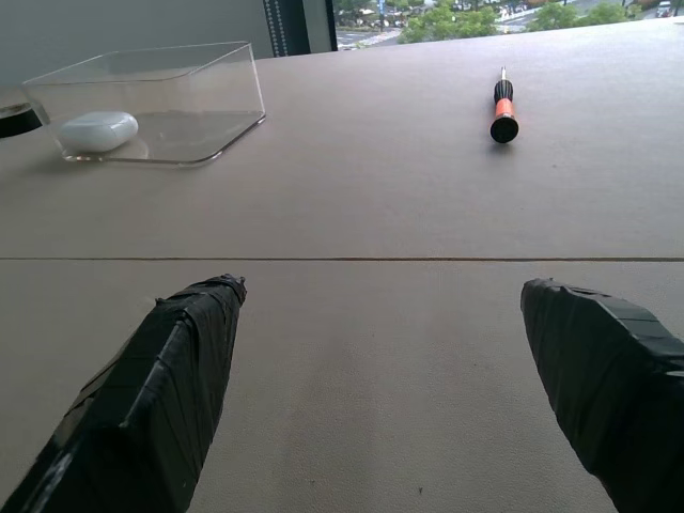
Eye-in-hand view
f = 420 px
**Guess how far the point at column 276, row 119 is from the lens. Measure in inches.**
Approximately 14.8 in

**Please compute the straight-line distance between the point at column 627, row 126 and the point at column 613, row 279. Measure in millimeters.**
Approximately 153 mm

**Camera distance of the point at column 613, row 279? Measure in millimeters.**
Approximately 159 mm

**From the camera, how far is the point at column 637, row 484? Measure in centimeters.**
Approximately 6.3 cm

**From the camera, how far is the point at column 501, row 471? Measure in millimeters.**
Approximately 109 mm

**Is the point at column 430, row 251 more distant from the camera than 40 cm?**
No

